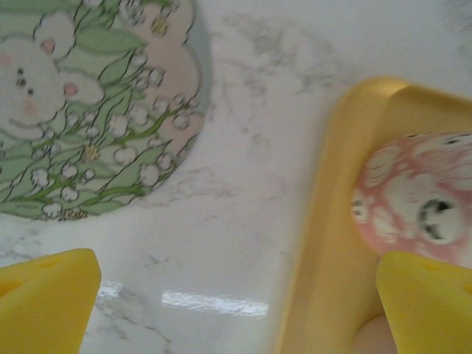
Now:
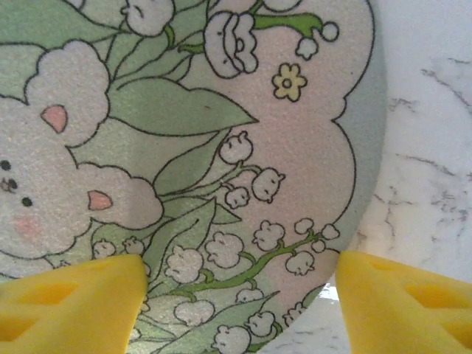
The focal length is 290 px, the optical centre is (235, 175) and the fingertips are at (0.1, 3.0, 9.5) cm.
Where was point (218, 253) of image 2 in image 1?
[135, 117]
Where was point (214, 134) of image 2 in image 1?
[127, 52]
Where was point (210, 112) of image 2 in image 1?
[124, 41]
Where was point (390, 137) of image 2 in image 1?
[213, 50]
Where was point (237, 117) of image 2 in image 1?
[137, 43]
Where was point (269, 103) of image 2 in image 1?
[151, 37]
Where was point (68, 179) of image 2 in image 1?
[53, 78]
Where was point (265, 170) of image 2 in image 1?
[154, 69]
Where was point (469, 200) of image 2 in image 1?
[263, 81]
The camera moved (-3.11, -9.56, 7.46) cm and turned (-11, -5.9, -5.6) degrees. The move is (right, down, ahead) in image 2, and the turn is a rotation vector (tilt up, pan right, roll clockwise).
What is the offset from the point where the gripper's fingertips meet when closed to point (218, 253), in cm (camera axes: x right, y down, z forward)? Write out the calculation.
In image 1: (135, 117)
Lens distortion: small
Corrected for the turn = (135, 117) rotated by (11, 5.9, 5.6) degrees = (171, 50)
Disparity in y = 50 − 253 = -203 px
Pixels from centre = 50 − 175 = -125 px
Depth = (focal length × move down − pixels from centre × move ahead) / disparity = (290 × (-9.56) − (-125) × 7.46) / (-203) = (-2772.4 − (-932.5)) / (-203) = -1839.9 / (-203) = 9.1 cm
Right of the camera = (x − centre x) × depth / focal length = (218 − 235) × 9.1 / 290 = -0.5 cm
Down from the camera = (y − centre y) × depth / focal length = (253 − 175) × 9.1 / 290 = 2.4 cm
Offset = (right, down, depth) − fingertips = (-0.5, 2.4, 9.1) − (0.1, 3.0, 9.5) = (-0.6, -0.6, -0.4) cm
Would closing now pinch that exact spot? yes
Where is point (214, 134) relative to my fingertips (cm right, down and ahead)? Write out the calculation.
In image 1: (127, 52)
Lens distortion: small
Corrected for the turn = (127, 52) rotated by (11, 5.9, 5.6) degrees = (166, -25)
Disparity in y = -25 − 134 = -159 px
Pixels from centre = -25 − 175 = -200 px
Depth = (focal length × move down − pixels from centre × move ahead) / disparity = (290 × (-9.56) − (-200) × 7.46) / (-159) = (-2772.4 − (-1492)) / (-159) = -1280.4 / (-159) = 8.1 cm
Right of the camera = (x − centre x) × depth / focal length = (214 − 235) × 8.1 / 290 = -0.6 cm
Down from the camera = (y − centre y) × depth / focal length = (134 − 175) × 8.1 / 290 = -1.1 cm
Offset = (right, down, depth) − fingertips = (-0.6, -1.1, 8.1) − (0.1, 3.0, 9.5) = (-0.7, -4.1, -1.4) cm
Would closing now pinch that exact spot? no
